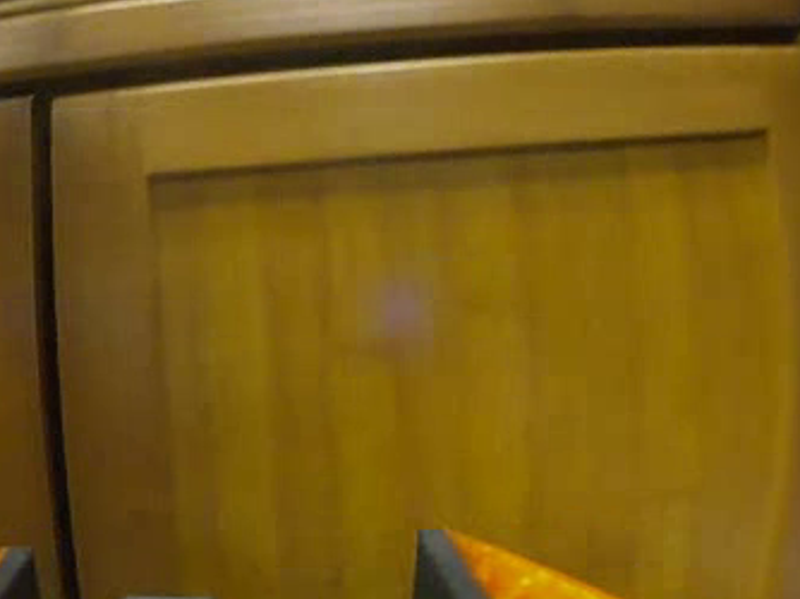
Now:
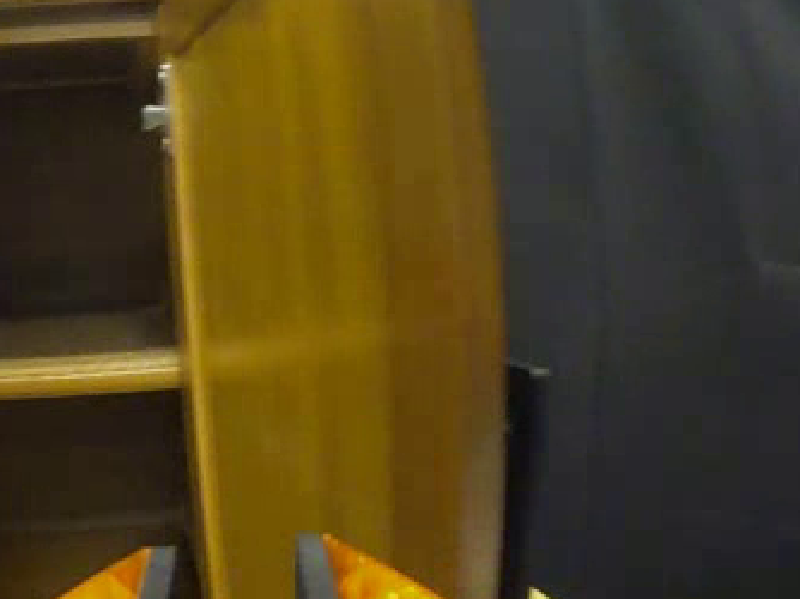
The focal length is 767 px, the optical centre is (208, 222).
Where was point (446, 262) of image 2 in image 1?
moved
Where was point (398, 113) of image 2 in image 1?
moved
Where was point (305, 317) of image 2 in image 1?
moved
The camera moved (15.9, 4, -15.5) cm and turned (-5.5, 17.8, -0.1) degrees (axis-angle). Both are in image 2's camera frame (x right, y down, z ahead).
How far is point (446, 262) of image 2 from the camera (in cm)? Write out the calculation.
In image 1: it moved, so can't triangulate
Estimated depth ≈ 12.4 cm
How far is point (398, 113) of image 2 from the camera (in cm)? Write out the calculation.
In image 1: it moved, so can't triangulate
Estimated depth ≈ 13.9 cm
